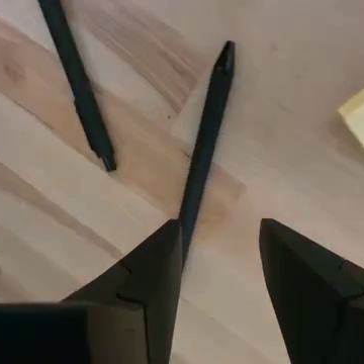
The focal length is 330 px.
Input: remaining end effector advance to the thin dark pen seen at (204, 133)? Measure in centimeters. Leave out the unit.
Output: 6.1
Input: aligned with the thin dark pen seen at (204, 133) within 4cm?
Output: yes
